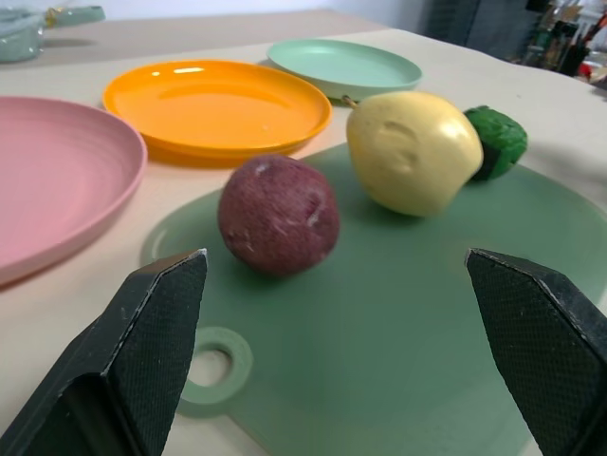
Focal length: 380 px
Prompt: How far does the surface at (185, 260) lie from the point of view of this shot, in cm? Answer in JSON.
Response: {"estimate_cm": 8.9}

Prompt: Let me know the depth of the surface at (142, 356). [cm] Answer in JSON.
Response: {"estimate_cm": 6.6}

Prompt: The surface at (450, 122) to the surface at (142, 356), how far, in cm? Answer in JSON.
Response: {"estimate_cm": 20.7}

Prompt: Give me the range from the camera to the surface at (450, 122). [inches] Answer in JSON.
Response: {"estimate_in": 8.5}

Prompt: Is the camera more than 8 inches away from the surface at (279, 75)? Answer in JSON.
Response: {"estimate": true}

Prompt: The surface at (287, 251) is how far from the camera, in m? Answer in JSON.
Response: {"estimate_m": 0.168}

